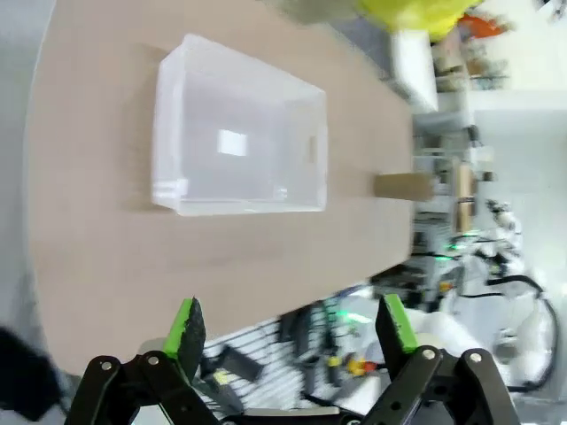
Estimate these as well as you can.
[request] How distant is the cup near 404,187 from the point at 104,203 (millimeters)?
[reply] Best guess: 743 mm.
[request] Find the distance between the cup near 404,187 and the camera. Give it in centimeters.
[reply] Maybe 84.0 cm.
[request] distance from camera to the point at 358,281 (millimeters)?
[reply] It's about 834 mm away.
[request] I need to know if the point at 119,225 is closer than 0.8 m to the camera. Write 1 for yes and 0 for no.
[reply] 1
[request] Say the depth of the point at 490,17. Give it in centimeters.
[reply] Roughly 309.3 cm from the viewpoint.
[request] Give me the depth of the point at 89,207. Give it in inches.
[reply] Approximately 12.8 in.
